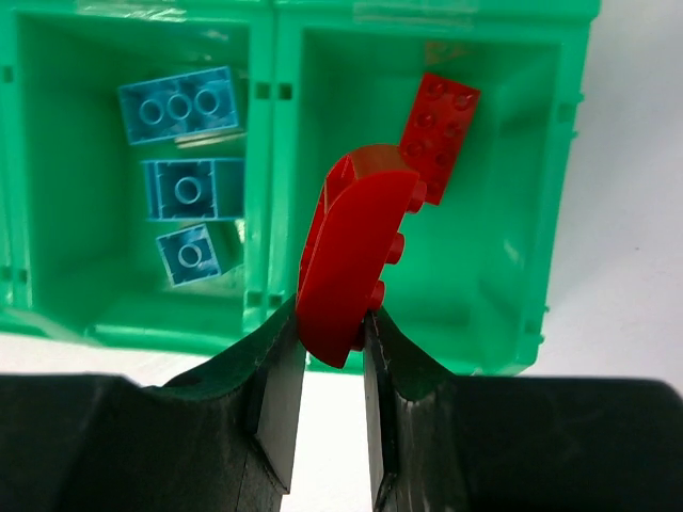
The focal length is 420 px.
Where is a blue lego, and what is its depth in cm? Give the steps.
Position in the image: (190, 104)
Edge pixels: (123, 116), (235, 97)
Span in pixels = √((235 - 123)² + (116 - 97)²) = 114 px
Real span ≈ 6.4 cm
Distance from the camera = focal length × real span / span in pixels = 420 × 6.4 / 114 = 23.6 cm
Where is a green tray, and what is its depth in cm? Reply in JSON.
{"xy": [331, 72], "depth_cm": 22.1}
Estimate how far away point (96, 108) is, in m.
0.22
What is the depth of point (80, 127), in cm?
21.3
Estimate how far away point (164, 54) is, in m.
0.22
